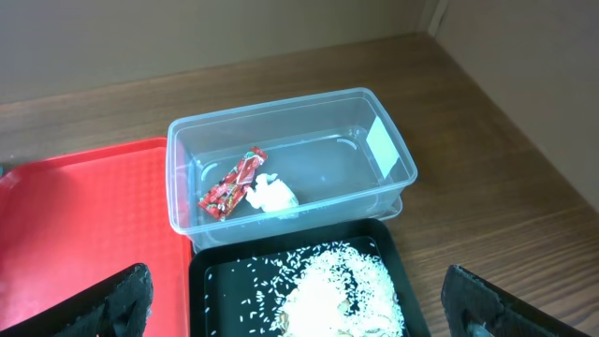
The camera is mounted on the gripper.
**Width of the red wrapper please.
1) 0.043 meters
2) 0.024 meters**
1) 0.043 meters

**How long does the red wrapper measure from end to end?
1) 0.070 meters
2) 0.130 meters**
2) 0.130 meters

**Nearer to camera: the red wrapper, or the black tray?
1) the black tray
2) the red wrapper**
1) the black tray

